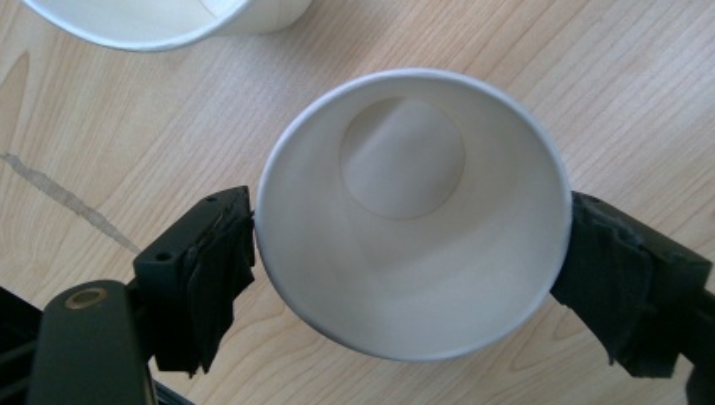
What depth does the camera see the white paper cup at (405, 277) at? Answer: approximately 0.114 meters
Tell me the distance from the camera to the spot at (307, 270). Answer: approximately 0.095 meters
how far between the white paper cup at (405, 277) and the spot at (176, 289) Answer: approximately 0.069 meters
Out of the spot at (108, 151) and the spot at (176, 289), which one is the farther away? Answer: the spot at (108, 151)
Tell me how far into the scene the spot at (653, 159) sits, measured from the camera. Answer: approximately 0.153 meters
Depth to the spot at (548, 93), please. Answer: approximately 0.147 meters
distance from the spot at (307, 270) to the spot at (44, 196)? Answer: approximately 0.167 meters
